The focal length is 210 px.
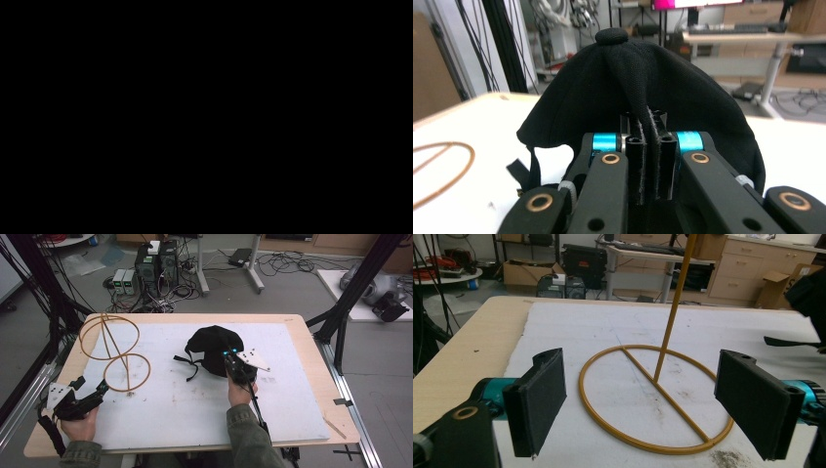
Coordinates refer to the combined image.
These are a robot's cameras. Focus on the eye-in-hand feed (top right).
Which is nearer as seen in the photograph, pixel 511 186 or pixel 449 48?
pixel 511 186

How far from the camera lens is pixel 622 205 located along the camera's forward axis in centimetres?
5.2

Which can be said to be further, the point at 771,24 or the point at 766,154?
the point at 771,24

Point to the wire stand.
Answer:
(472, 155)

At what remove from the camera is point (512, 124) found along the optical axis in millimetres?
405

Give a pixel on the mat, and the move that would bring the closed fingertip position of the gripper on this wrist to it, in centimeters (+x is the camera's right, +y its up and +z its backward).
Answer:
(475, 128), offset (-28.6, -1.6, -29.3)

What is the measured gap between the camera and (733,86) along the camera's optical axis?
2306 mm

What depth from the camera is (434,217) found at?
8.89 inches

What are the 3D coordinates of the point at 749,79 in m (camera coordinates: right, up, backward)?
(1.430, 0.408, -2.315)

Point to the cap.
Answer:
(642, 93)

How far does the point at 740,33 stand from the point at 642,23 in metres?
2.14

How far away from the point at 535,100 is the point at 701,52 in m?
2.44

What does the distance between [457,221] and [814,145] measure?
0.46 meters

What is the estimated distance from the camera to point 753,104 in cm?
184.5

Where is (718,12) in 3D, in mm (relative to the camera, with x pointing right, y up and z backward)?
(1136, 1199, -2417)

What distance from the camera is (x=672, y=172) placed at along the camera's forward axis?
3.33 inches

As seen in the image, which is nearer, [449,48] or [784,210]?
[784,210]

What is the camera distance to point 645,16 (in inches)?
124.16

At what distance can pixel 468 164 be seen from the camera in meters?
0.30

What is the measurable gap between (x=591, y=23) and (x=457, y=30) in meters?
1.68
